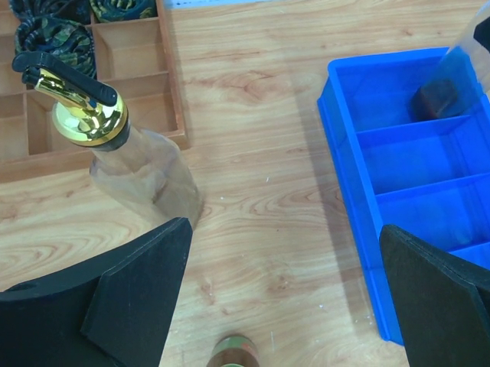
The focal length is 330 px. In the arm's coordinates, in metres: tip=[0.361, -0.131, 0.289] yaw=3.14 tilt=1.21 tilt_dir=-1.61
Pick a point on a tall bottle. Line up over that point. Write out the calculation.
Tall bottle: at (140, 173)
Going straight down, the gripper lands at: (261, 275)
Offset right in the picture ≈ -0.092 m
Offset up in the picture ≈ 0.050 m
Picture right, in the arm's axes = (cos(yaw), sin(yaw)) = (cos(3.14), sin(3.14)) = (-1.000, 0.002)
Picture up, in the arm's axes = (-sin(yaw), cos(yaw)) = (-0.002, -1.000)
Move = offset right · picture right + offset up · picture up = -0.092 · (-1.000, 0.002) + 0.050 · (-0.002, -1.000) = (0.092, -0.050) m
Target = tip + move = (0.361, -0.131) + (0.092, -0.050) = (0.453, -0.181) m
Distance to move = √(0.092² + (-0.050)²) = 0.105 m
Already lined up (within 0.02 m)? 0.105 ≥ 0.02, so no
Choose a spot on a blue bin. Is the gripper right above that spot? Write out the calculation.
Blue bin: at (420, 158)
Going straight down, the gripper lands at: (261, 275)
Offset right in the picture ≈ 0.222 m
Offset up in the picture ≈ 0.166 m
Picture right, in the arm's axes = (cos(yaw), sin(yaw)) = (cos(3.14), sin(3.14)) = (-1.000, 0.002)
Picture up, in the arm's axes = (-sin(yaw), cos(yaw)) = (-0.002, -1.000)
Move = offset right · picture right + offset up · picture up = 0.222 · (-1.000, 0.002) + 0.166 · (-0.002, -1.000) = (-0.222, -0.166) m
Target = tip + move = (0.361, -0.131) + (-0.222, -0.166) = (0.139, -0.297) m
Distance to move = √((-0.222)² + (-0.166)²) = 0.277 m
Lined up (within 0.02 m)? 0.277 ≥ 0.02, so no
